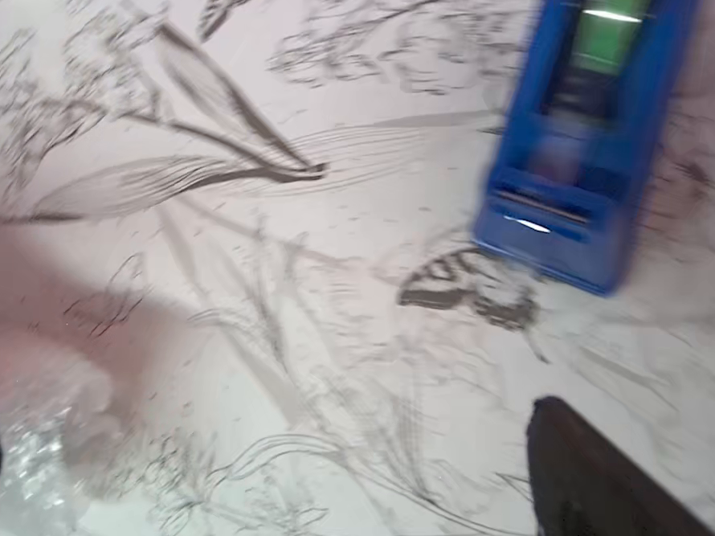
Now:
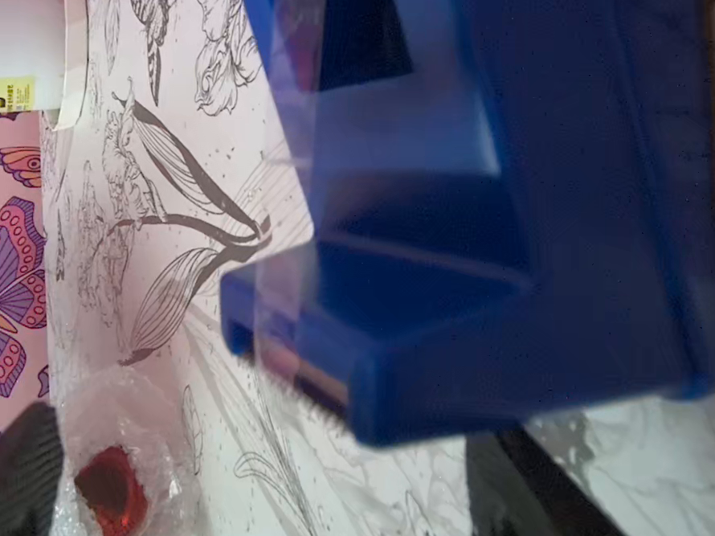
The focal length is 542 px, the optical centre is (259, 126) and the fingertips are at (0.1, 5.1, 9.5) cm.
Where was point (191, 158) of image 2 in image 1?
[241, 96]
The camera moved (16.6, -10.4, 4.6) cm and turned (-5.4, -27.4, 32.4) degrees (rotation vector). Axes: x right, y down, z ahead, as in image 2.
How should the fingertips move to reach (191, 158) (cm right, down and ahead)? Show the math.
Same point in image 1: (241, 96)
Lens distortion: small
Without the rotation = (241, 96) rotated by (5.4, 27.4, -32.4) degrees = (472, -21)
Disparity in x = 472 - 191 = 281 px
Pixels from centre = 472 - 259 = 213 px
Depth = (focal length * move right - pixels from centre * move ahead) / disparity = (542 * 16.6 - 213 * 4.6) / 281 = (8997.2 - 979.8) / 281 = 8017.4 / 281 = 28.5 cm
Right of the camera = (x - centre x) * depth / focal length = (191 - 259) * 28.5 / 542 = -3.6 cm
Down from the camera = (y - centre y) * depth / focal length = (158 - 126) * 28.5 / 542 = 1.7 cm
From the fingertips = (right, down, depth) - fingertips = (-3.6, 1.7, 28.5) - (0.1, 5.1, 9.5) = (-3.7, -3.4, 19.0) cm
Would closing now pinch that exact spot? no
